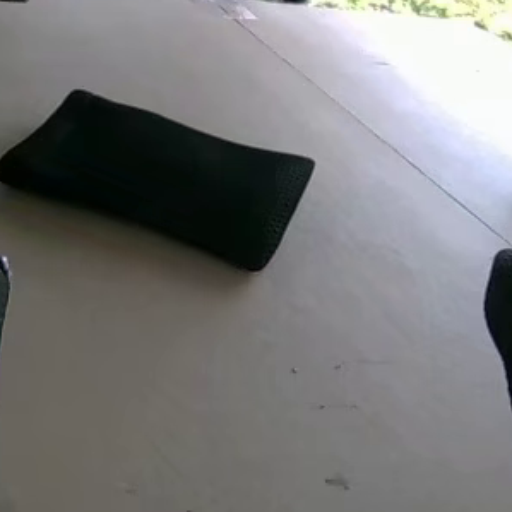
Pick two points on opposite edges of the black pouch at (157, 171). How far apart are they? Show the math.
Actual span ≈ 14.4 cm
Edges: (37, 129), (289, 218)
Apparent span = √((289 − 37)² + (218 − 129)²) = 267 px
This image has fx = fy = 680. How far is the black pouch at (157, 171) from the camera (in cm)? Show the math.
Distance = focal length × actual span ÷ apparent span = 680 × 14.4 ÷ 267 = 36.7 cm
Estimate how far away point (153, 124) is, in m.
0.396
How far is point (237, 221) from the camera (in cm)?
34.6
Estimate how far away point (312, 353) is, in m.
0.285
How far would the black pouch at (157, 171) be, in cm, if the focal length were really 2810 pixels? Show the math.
Distance = focal length × actual span ÷ apparent span = 2810 × 14.4 ÷ 267 = 151.6 cm
